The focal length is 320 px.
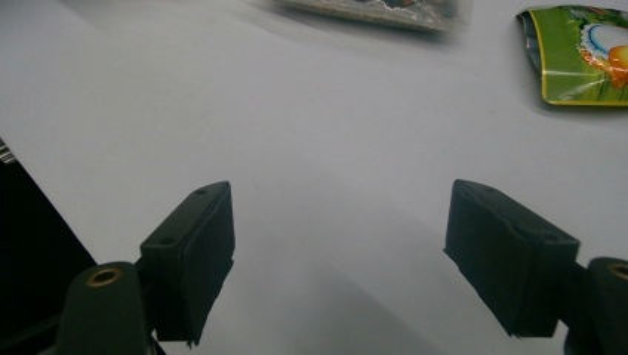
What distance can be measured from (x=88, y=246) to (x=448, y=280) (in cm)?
15.4

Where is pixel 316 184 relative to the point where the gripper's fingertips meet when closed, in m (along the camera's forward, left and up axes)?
(0.049, 0.007, 0.005)

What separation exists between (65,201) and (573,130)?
0.913 feet

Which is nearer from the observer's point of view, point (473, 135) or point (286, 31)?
point (473, 135)

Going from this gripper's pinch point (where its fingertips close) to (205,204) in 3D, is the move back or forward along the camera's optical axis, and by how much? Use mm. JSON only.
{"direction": "back", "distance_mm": 29}

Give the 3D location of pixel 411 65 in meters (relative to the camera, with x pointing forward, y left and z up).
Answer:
(0.229, -0.070, 0.080)

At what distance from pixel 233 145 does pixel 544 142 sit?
0.176 metres

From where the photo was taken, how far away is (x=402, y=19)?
239mm

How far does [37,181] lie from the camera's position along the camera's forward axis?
16.0cm

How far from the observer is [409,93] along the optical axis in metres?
0.208

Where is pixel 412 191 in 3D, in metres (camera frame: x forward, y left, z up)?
(0.160, -0.050, -0.007)

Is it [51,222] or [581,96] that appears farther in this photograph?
[581,96]

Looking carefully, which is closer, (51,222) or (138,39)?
(51,222)

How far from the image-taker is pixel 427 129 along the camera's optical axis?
18.8cm

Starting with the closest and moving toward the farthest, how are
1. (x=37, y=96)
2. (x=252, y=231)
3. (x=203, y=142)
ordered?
(x=252, y=231), (x=203, y=142), (x=37, y=96)

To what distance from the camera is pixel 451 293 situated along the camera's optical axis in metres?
0.128

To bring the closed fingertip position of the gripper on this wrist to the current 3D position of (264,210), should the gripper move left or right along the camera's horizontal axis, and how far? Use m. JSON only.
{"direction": "left", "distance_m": 0.032}

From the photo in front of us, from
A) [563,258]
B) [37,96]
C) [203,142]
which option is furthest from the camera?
[37,96]

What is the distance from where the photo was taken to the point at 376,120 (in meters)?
0.192

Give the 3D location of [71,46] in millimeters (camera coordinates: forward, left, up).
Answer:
(235, 178, 98)

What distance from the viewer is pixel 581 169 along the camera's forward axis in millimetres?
171

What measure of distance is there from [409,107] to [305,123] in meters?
0.066

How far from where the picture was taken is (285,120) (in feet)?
0.624

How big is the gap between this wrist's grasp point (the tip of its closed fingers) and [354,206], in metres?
0.043

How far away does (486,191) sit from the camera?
0.089m

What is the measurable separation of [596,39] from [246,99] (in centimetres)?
22.4
